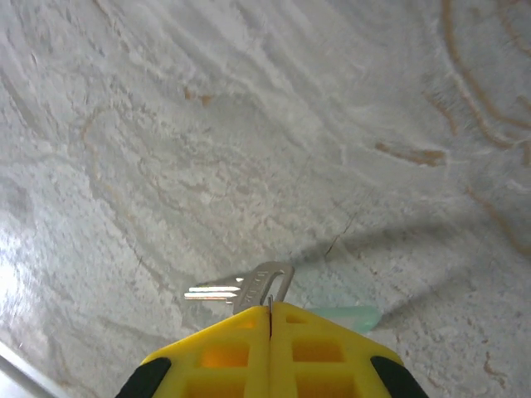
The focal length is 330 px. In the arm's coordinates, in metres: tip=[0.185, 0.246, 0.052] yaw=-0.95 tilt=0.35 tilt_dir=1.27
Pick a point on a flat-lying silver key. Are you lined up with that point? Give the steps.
Flat-lying silver key: pixel (246, 292)
Where the gripper would land: (288, 275)
Gap right in the picture ≈ -0.014 m
Gap up in the picture ≈ -0.005 m
Picture right, in the arm's axes = (cos(yaw), sin(yaw)) = (cos(-0.95), sin(-0.95)) = (0.582, -0.813)
Picture up, in the arm's axes = (-sin(yaw), cos(yaw)) = (0.813, 0.582)
Move = gap right · picture right + gap up · picture up = -0.014 · (0.582, -0.813) + (-0.005) · (0.813, 0.582) = (-0.012, 0.008) m
Goal = tip + move = (0.185, 0.246) + (-0.012, 0.008) = (0.173, 0.254) m
Length of the move = √((-0.012)² + 0.008²) = 0.014 m
Lined up (within 0.02 m)? 0.014 < 0.02, so yes
